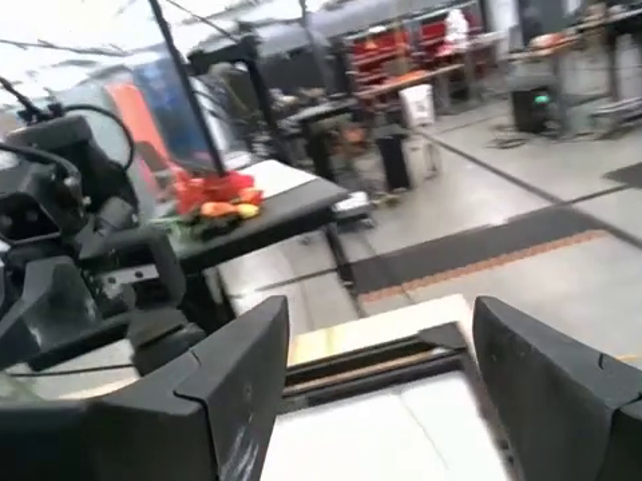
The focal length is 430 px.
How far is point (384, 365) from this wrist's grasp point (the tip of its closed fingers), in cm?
51.3

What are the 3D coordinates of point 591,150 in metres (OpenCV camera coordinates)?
(2.540, -0.847, 3.890)

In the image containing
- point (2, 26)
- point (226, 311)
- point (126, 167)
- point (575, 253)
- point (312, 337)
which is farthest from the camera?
point (2, 26)

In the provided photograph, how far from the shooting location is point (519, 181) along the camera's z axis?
145.94 inches

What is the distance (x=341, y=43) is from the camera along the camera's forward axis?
4.692 metres

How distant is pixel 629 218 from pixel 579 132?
211.9 cm

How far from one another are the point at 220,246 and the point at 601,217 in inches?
107.95

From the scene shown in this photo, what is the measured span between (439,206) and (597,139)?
190.9 centimetres

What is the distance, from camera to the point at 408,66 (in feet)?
16.672

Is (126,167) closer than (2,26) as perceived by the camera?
Yes

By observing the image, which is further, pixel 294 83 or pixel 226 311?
pixel 294 83

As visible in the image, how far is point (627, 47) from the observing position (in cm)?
418.8

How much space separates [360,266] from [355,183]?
1.297m

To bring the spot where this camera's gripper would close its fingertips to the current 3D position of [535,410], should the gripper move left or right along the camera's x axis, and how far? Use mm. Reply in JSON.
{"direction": "right", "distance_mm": 22}

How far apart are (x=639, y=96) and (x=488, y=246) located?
313.4cm

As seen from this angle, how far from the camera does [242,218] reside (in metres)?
0.943

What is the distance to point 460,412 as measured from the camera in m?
0.495

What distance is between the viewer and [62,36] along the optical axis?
3.977 meters

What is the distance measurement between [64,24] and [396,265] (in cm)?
365.8

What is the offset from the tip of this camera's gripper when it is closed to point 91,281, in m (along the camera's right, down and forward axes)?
(-0.181, 0.010, 0.208)

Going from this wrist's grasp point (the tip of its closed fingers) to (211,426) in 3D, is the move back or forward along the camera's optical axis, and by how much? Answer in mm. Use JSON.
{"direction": "back", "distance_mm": 48}

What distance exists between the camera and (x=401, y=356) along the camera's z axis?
0.598 meters

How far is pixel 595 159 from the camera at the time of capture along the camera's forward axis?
3653mm

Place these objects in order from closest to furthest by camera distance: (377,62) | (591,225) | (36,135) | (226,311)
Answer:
(36,135)
(226,311)
(591,225)
(377,62)

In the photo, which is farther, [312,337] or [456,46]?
[456,46]

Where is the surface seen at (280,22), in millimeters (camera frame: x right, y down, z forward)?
(-390, -2118, 4190)

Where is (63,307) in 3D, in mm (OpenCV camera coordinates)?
(-173, 46, 297)
